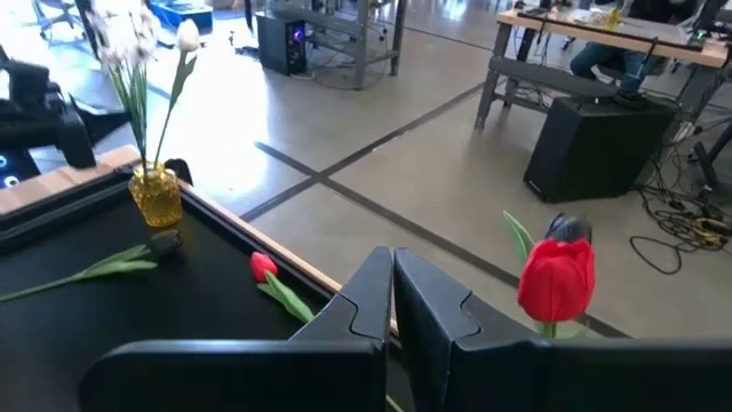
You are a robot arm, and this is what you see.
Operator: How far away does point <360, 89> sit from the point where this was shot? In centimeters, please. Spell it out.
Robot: Three hundred thirty-four centimetres
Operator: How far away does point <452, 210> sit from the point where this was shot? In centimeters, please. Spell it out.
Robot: Two hundred eight centimetres
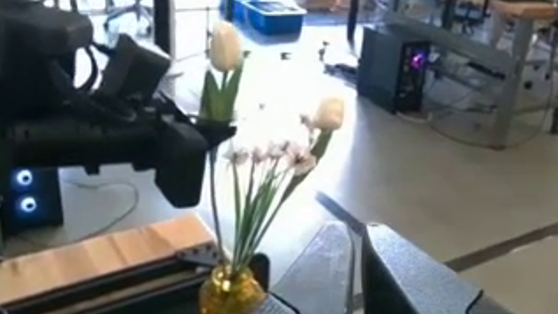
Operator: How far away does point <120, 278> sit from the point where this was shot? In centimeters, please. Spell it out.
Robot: Seventy-six centimetres
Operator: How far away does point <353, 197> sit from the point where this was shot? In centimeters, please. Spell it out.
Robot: Two hundred seventy centimetres
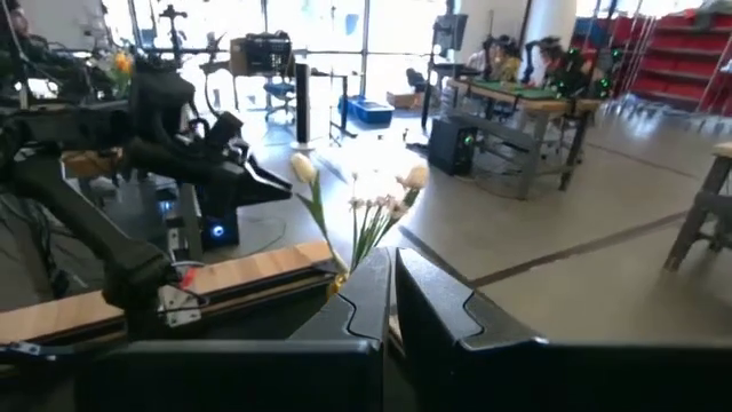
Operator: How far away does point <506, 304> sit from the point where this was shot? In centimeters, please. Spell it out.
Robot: Two hundred one centimetres
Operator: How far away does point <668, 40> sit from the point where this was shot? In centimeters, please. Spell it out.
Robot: Five hundred sixty-seven centimetres
